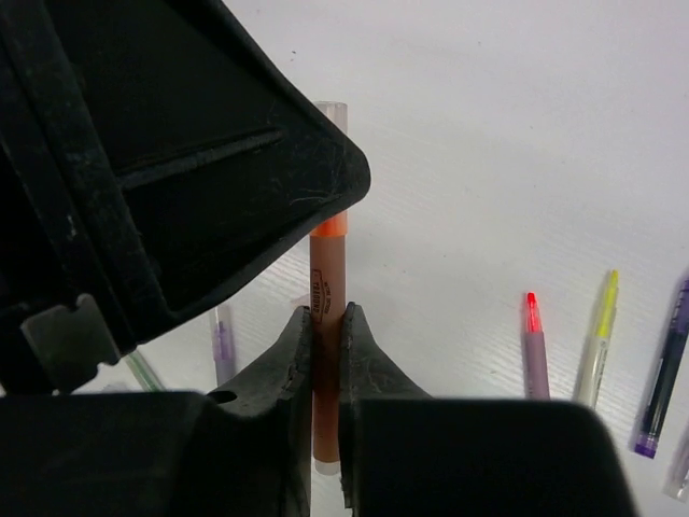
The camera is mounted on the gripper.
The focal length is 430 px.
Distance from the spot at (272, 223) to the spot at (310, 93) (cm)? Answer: roughly 25.8 centimeters
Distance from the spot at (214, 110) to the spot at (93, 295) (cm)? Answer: roughly 4.6 centimeters
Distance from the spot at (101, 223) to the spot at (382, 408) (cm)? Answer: roughly 4.9 centimeters
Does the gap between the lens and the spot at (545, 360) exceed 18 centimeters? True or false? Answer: true
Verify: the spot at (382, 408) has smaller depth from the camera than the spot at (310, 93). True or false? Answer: true
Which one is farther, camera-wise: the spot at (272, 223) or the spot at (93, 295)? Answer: the spot at (272, 223)
